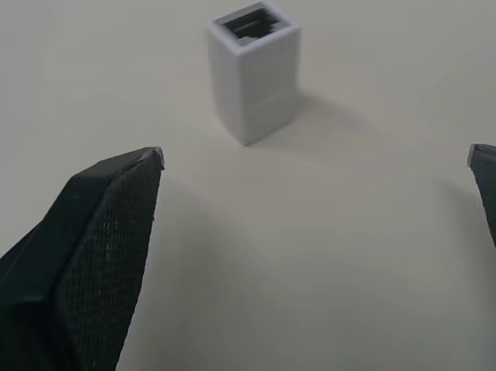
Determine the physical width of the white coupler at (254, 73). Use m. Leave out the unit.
0.024
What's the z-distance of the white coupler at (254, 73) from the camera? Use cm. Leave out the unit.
11.3
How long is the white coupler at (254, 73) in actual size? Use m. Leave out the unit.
0.039
